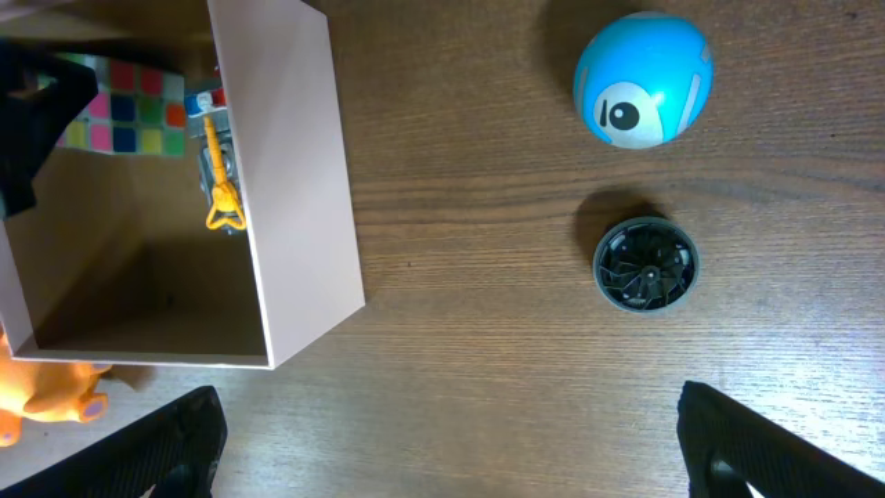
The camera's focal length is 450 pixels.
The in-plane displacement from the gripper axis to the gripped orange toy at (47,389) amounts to 300 millimetres left and 169 millimetres down.
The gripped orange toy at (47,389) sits 394 millimetres from the gripper's fingertips.
